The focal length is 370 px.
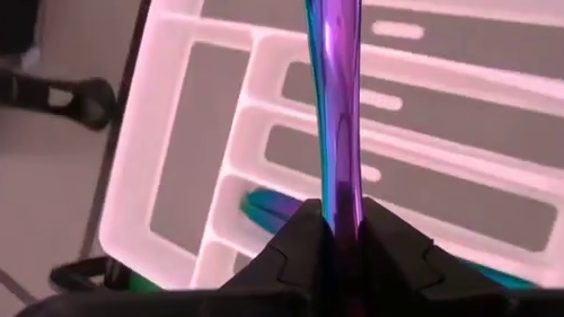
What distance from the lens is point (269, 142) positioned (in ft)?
1.05

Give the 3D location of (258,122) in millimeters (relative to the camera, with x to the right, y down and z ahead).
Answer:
(-19, -31, 316)

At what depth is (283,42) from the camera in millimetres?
304

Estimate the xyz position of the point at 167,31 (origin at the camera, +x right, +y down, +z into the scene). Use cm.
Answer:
(-11.0, -12.4, 36.1)

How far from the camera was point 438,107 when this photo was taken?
0.27 meters

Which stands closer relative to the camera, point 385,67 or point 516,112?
point 516,112

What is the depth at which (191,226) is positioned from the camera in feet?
1.22

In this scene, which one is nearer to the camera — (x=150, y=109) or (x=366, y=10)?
(x=366, y=10)

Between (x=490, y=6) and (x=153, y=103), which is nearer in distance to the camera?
(x=490, y=6)

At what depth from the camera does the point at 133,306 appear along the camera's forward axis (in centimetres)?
3.6

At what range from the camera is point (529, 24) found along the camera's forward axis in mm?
241

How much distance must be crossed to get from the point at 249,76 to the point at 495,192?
0.21 metres

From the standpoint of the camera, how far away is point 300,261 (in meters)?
0.07

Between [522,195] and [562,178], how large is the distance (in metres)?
0.03

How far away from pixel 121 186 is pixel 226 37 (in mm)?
181

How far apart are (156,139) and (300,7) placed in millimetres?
196

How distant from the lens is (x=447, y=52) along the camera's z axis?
27.1cm
